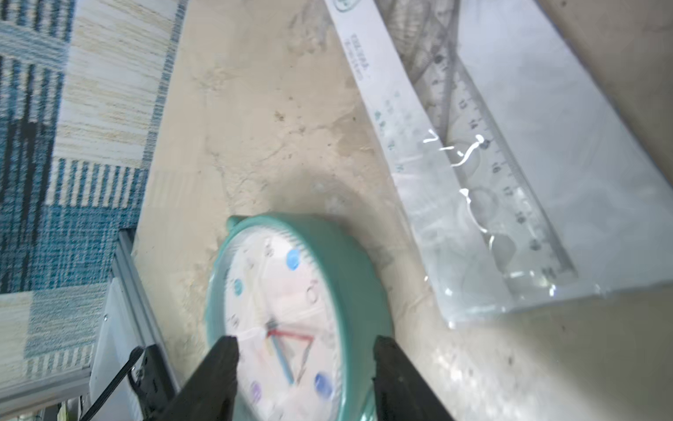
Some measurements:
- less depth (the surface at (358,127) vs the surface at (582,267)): surface at (582,267)
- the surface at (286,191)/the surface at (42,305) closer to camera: surface at (286,191)
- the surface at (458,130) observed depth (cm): 12.8
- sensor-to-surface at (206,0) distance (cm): 29.8
